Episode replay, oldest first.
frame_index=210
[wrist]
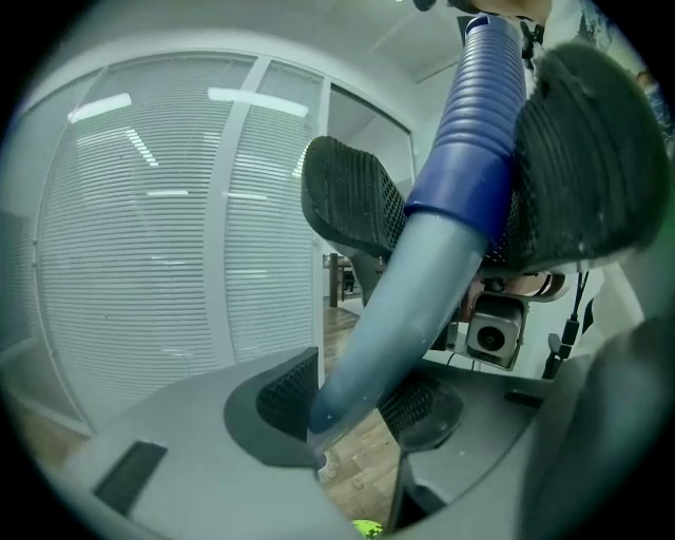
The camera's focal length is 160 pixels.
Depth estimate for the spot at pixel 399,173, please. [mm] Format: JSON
{"value_mm": 2110}
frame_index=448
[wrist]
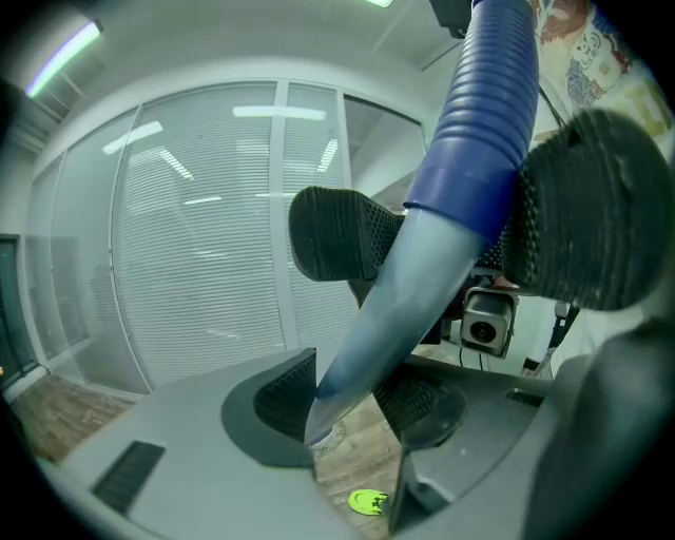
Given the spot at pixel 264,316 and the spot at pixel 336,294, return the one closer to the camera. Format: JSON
{"value": "spot at pixel 264,316"}
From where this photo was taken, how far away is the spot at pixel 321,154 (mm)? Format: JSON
{"value_mm": 1017}
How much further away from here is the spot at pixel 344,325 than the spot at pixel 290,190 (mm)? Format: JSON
{"value_mm": 221}
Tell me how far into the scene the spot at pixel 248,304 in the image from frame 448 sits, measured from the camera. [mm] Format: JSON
{"value_mm": 923}
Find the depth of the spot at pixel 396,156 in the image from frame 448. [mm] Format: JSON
{"value_mm": 2521}
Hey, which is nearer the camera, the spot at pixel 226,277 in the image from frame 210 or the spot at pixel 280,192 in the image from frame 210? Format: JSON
{"value": "spot at pixel 226,277 in the image from frame 210"}
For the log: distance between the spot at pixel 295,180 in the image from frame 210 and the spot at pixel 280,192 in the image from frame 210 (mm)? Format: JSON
{"value_mm": 113}
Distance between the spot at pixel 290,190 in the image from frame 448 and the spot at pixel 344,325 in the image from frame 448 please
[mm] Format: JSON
{"value_mm": 1050}
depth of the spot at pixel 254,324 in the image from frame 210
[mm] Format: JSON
{"value_mm": 705}
